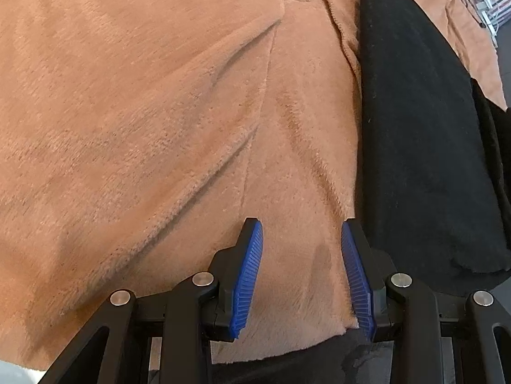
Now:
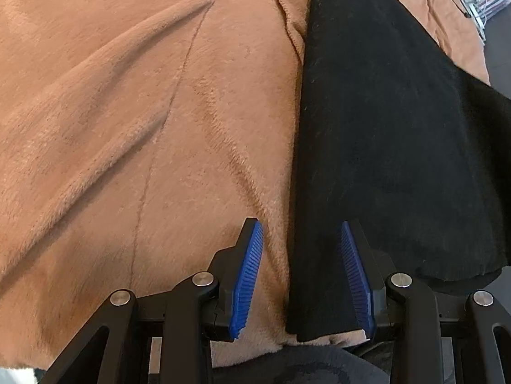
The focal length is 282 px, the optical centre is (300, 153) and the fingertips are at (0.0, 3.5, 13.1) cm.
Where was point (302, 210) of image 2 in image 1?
[371, 208]
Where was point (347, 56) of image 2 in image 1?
[397, 73]
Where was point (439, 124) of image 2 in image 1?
[464, 133]
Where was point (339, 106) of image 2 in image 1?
[394, 118]
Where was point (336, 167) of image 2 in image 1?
[395, 170]
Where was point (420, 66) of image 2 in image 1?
[447, 79]
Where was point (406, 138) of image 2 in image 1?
[443, 144]
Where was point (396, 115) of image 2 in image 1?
[435, 124]
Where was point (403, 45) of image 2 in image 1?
[434, 61]
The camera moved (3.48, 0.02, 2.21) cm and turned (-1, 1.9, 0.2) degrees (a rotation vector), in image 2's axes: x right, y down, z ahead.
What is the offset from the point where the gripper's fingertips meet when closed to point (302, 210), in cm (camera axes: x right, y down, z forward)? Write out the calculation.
Match in image 1: (371, 208)
Lens distortion: small
Corrected for the turn = (371, 208) rotated by (1, -1.9, -0.2) degrees = (361, 202)
Shift in x = 361 - 302 = 59 px
Pixels from centre = 361 - 300 = 61 px
Depth = (focal length × move right - pixels from centre × move ahead) / shift = (282 × 3.48 - 61 × 2.21) / 59 = (981.36 - 134.81) / 59 = 846.55 / 59 = 14.3 cm
Right of the camera = (x - centre x) × depth / focal length = (302 - 300) × 14.3 / 282 = 0.1 cm
Down from the camera = (y - centre y) × depth / focal length = (210 - 153) × 14.3 / 282 = 2.9 cm
From the fingertips = (right, down, depth) - fingertips = (0.1, 2.9, 14.3) - (0.0, 3.5, 13.1) = (0.1, -0.6, 1.2) cm
Between the fingers? maybe
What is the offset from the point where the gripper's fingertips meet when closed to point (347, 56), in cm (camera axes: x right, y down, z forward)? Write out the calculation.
Match in image 1: (397, 73)
Lens distortion: too large to triangulate
Depth by eye ≈ 17.7 cm
Right of the camera ≈ 3.1 cm
Down from the camera ≈ -6.4 cm
From the fingertips = (right, down, depth) - fingertips = (3.1, -6.4, 17.7) - (0.0, 3.5, 13.1) = (3.1, -9.9, 4.6) cm
Between the fingers? no
